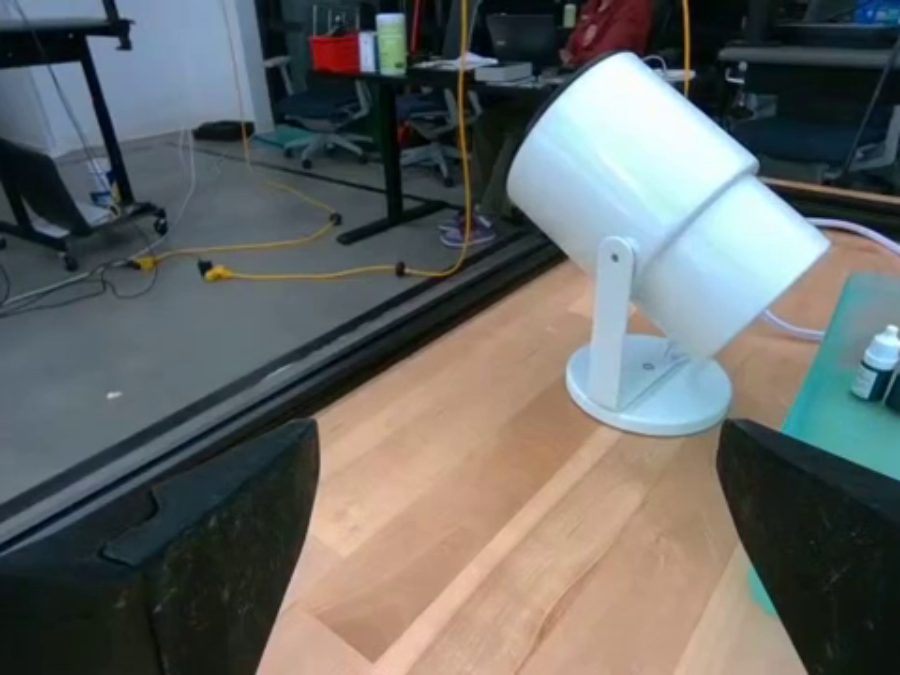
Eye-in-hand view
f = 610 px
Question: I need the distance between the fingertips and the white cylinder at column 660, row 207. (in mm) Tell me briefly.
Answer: That's about 223 mm.

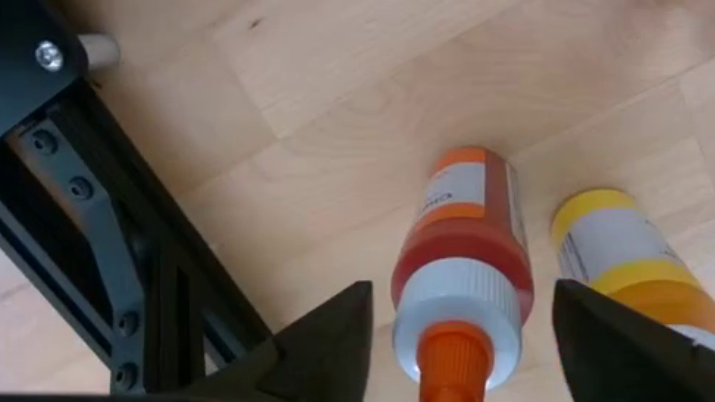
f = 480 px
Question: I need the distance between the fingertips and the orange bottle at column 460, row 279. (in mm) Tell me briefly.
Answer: That's about 14 mm.

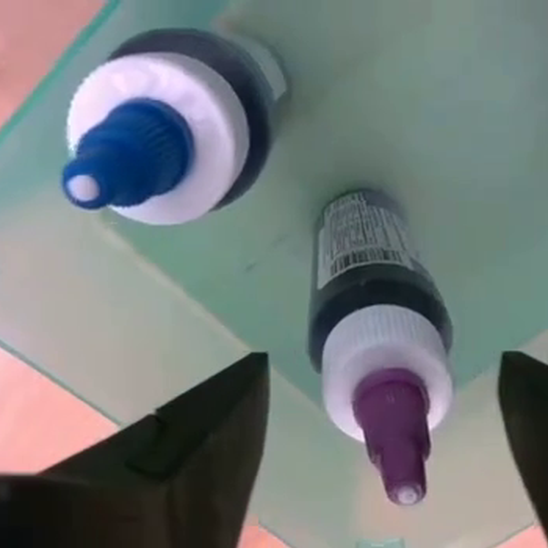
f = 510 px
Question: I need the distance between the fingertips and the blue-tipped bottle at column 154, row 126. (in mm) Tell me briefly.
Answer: That's about 67 mm.

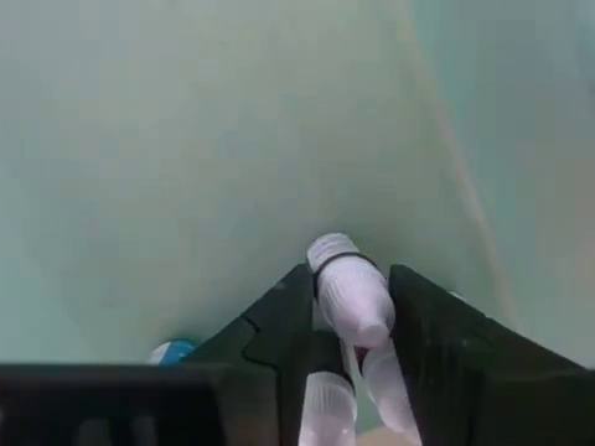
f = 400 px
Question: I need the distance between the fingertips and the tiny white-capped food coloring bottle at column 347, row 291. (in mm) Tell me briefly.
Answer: That's about 18 mm.

